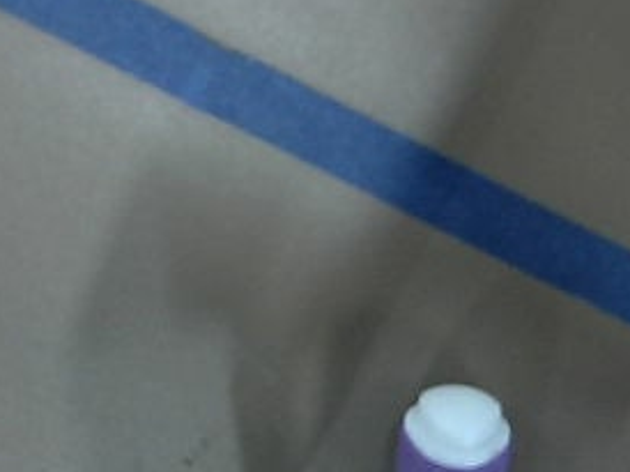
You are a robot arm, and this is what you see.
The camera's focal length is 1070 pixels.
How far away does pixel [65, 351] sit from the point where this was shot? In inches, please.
Approximately 6.4 inches.
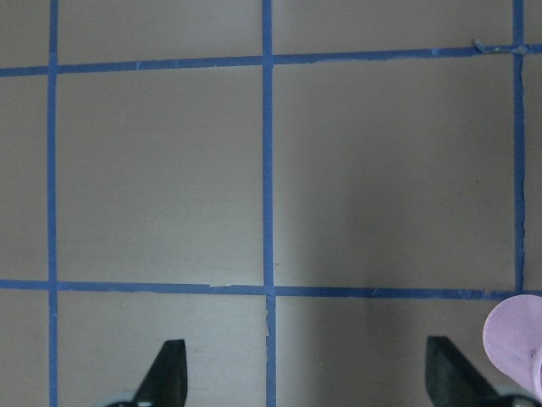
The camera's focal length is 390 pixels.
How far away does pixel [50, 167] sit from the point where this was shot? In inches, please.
Approximately 17.3 inches.
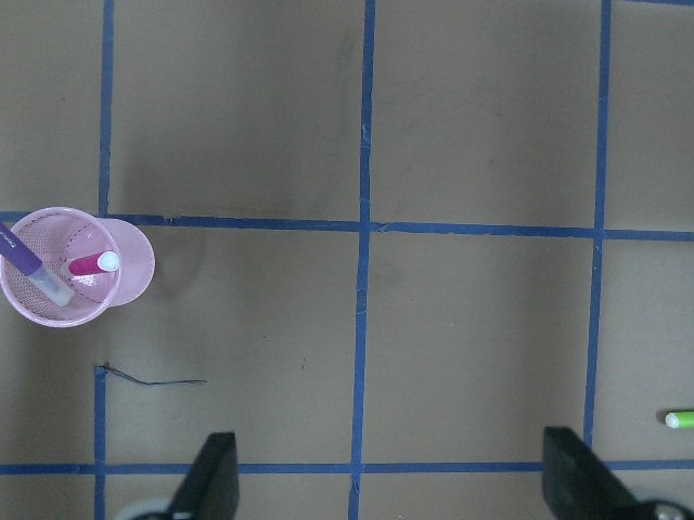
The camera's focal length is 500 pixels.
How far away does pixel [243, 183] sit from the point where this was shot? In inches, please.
Approximately 18.9 inches.
